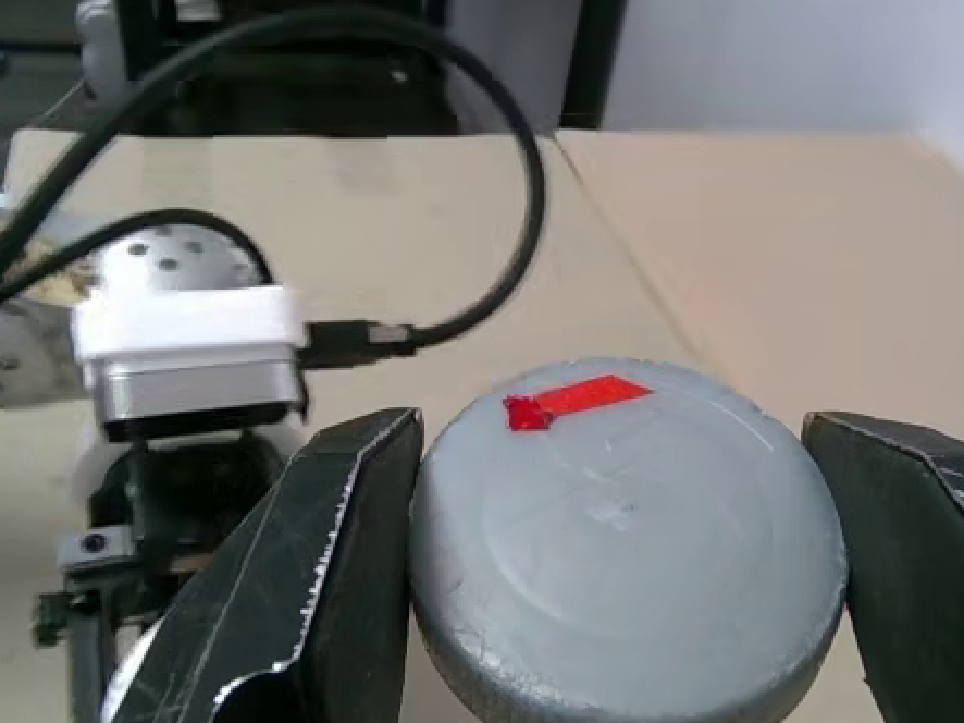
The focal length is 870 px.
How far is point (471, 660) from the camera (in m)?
0.077
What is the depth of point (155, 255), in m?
0.246
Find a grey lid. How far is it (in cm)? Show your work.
Pixel: (632, 567)
Edges: (412, 566), (845, 566)
Size in pixels = 845 − 412 = 433 px
Actual size ≈ 4.3 cm
Distance = focal length × actual size / size in pixels = 870 × 4.3 / 433 = 8.6 cm
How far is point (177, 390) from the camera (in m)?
0.199
